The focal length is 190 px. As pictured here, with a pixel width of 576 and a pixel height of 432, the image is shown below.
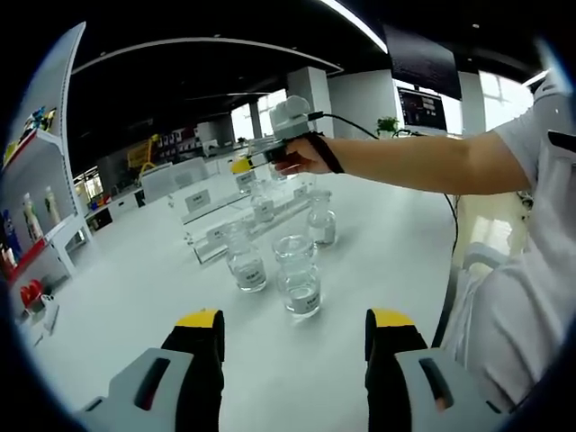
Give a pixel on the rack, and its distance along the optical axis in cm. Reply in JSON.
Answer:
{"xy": [214, 236], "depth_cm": 32.0}

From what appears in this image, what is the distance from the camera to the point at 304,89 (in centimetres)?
362.2

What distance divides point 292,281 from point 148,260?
36.8 centimetres

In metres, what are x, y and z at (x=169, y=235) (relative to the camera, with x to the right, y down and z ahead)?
(-0.343, 0.044, 0.440)

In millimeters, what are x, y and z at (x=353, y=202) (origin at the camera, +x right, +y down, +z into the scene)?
(147, -41, 462)

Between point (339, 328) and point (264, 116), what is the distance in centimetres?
605.9

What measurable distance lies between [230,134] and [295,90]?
108.87 inches

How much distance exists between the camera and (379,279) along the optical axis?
22.9cm

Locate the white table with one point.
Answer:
[135,297]

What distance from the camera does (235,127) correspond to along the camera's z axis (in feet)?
17.42

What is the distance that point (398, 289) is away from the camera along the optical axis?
0.673 ft

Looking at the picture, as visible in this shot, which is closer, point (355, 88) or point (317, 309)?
point (317, 309)

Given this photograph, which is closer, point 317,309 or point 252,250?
point 317,309

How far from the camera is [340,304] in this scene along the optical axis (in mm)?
205

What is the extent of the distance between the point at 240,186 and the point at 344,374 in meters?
0.38

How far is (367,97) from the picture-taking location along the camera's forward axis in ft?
12.62

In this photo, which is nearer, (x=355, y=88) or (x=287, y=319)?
(x=287, y=319)

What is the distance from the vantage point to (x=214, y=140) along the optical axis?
536.8 centimetres

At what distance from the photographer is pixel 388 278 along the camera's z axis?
0.23 meters
